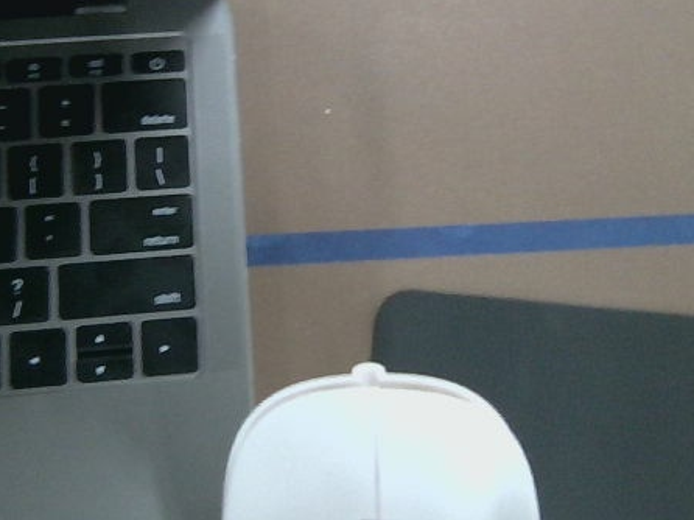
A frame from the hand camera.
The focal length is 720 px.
Where along the depth axis is pixel [304, 351], counting from the camera? -> Looks like 8.9in.
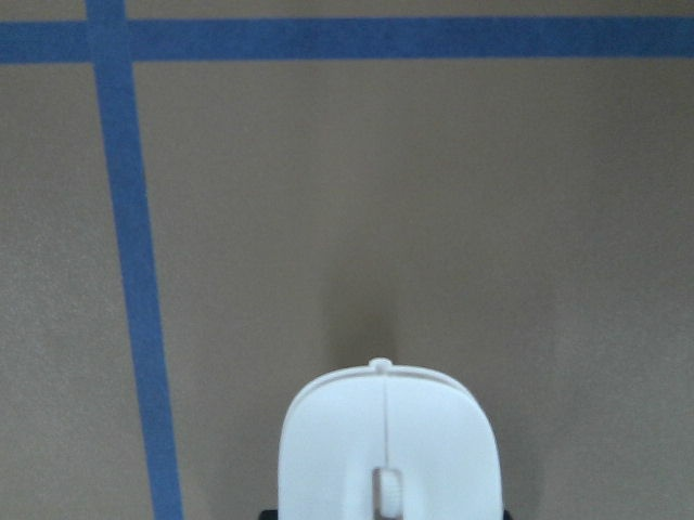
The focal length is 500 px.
Where along the depth axis is pixel [128, 212], counting from the camera? -> Looks like 5.8in.
